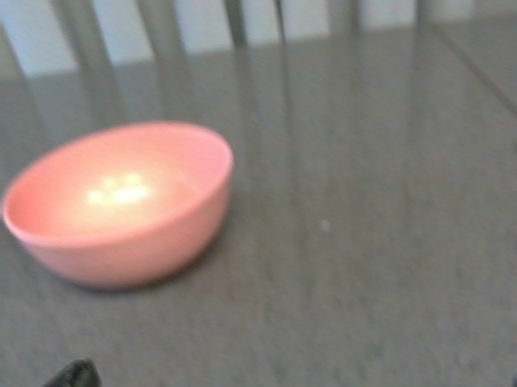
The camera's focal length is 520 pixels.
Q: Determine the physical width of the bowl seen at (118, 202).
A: Approx. 11.7 centimetres.
